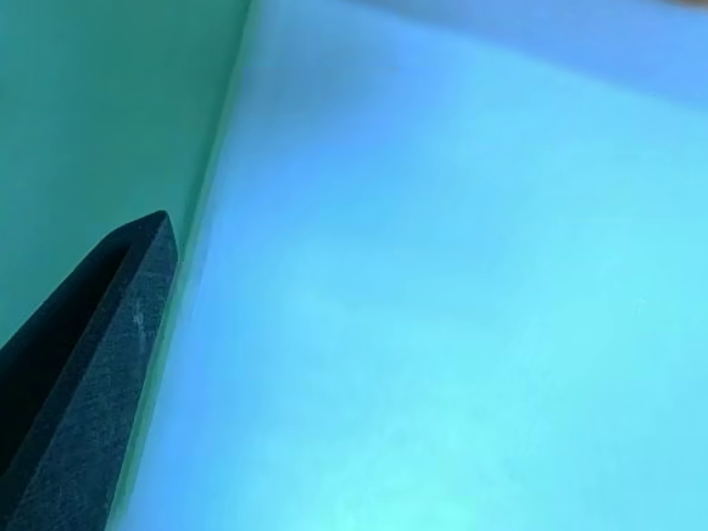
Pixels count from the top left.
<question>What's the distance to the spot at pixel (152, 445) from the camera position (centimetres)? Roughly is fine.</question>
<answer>29 centimeters</answer>
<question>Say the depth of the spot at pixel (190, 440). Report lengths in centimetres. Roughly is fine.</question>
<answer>29 centimeters</answer>
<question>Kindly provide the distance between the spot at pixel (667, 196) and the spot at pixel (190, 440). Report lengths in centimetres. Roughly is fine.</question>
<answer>21 centimeters</answer>
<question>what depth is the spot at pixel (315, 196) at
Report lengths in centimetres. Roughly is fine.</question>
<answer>30 centimeters</answer>
